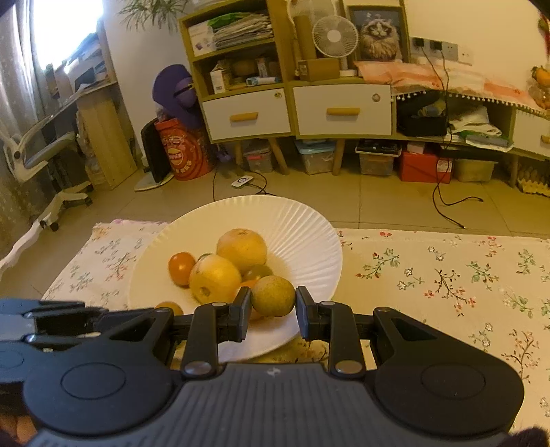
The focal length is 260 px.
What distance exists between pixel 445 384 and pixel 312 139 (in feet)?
3.530

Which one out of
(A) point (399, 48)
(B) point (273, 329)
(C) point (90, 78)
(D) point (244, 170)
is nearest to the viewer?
(B) point (273, 329)

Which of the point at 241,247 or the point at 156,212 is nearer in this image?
the point at 241,247

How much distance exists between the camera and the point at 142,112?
4.512ft

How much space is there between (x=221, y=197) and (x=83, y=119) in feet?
3.732

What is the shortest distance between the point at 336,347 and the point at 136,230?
1.302 ft

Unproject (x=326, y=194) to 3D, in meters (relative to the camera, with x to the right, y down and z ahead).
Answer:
(0.205, -0.148, 0.959)

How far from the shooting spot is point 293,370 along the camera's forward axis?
56 millimetres

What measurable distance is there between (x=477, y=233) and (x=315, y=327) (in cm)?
86.3

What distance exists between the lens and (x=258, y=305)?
0.431 ft

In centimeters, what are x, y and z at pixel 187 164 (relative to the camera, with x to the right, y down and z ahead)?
(-44.5, -35.7, 124.8)

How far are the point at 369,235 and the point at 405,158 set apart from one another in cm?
78.7

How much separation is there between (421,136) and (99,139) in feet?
5.956

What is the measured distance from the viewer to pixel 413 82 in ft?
2.225

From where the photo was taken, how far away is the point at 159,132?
116.0cm

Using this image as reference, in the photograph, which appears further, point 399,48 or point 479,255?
point 399,48

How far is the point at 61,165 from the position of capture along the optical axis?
55.81 inches

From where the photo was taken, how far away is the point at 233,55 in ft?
3.049

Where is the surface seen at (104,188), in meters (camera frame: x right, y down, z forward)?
(-1.195, -0.322, 1.516)

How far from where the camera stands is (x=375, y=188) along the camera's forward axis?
94.1 centimetres

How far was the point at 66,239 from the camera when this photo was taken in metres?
1.134

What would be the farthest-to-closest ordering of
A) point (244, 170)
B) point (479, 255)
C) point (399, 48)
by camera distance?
point (244, 170)
point (399, 48)
point (479, 255)

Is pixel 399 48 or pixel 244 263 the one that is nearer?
pixel 244 263
